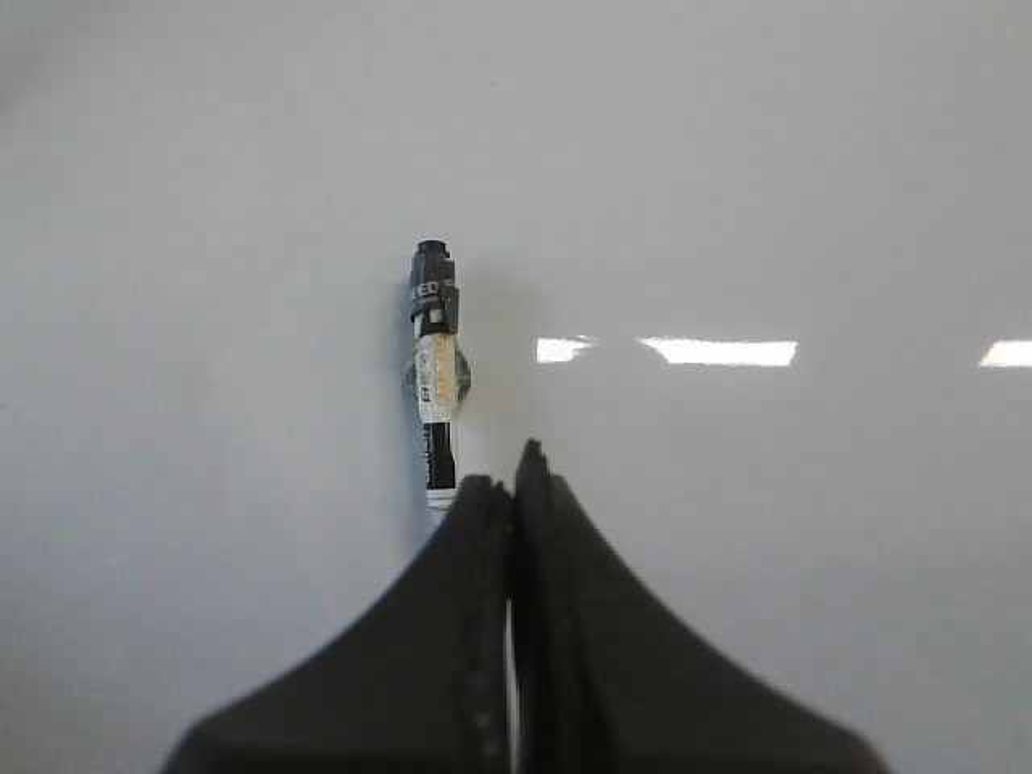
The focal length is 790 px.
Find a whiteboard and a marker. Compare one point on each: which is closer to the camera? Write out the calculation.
Whiteboard: at (774, 179), depth ≈ 38.1 cm
Marker: at (432, 379), depth ≈ 34.2 cm
Compare the depths: 34.2 < 38.1
Closer: marker
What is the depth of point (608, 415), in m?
0.368
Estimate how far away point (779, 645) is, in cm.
36.0
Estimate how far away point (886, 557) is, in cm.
36.5
